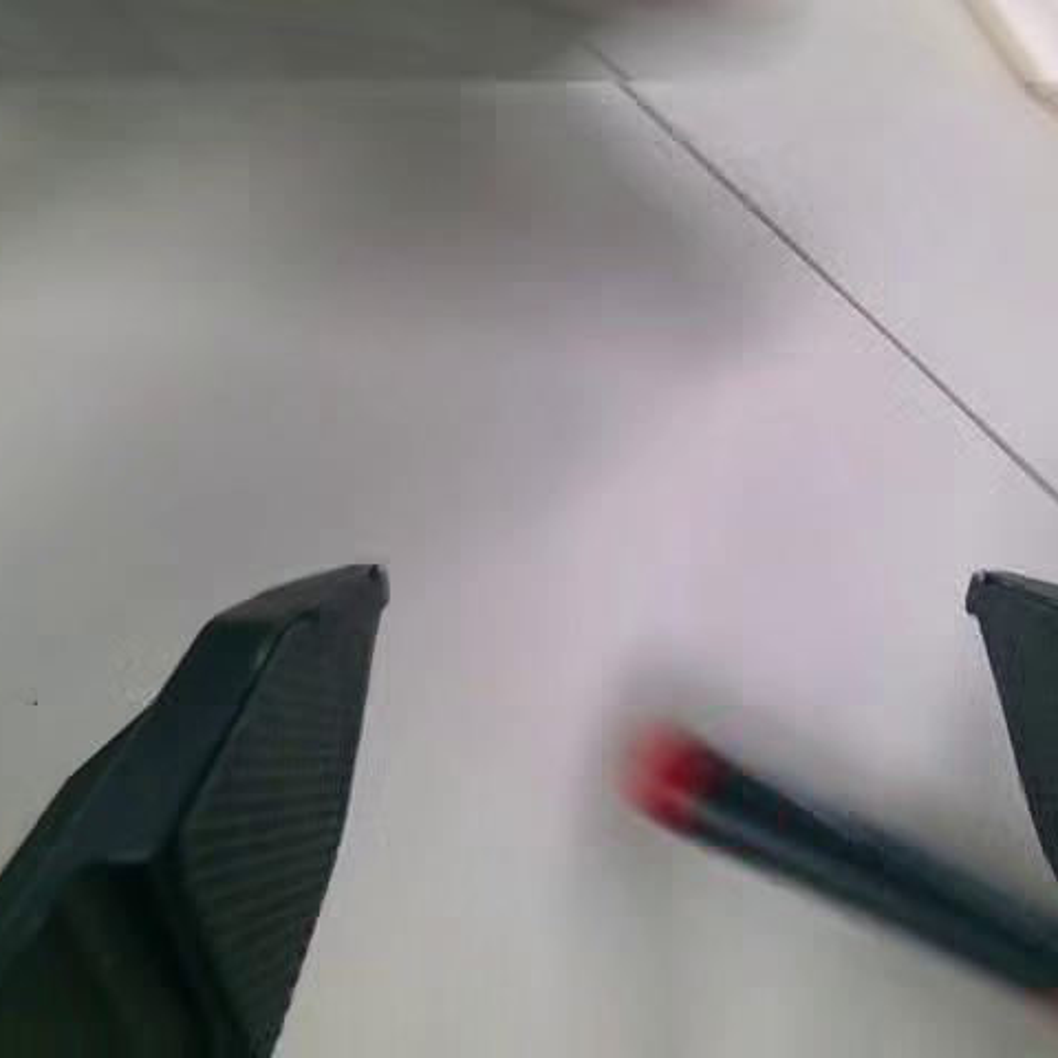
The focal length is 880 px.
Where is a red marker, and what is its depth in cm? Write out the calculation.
Location: (869, 865)
Opposite edges: (869, 915), (906, 839)
Size in pixels = √((906 - 869)² + (915 - 839)²) = 85 px
Physical size ≈ 1.6 cm
Depth = focal length · physical size / size in pixels = 880 · 1.6 / 85 = 16.6 cm
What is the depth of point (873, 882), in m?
0.17
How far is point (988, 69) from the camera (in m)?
0.28
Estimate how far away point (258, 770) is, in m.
0.07
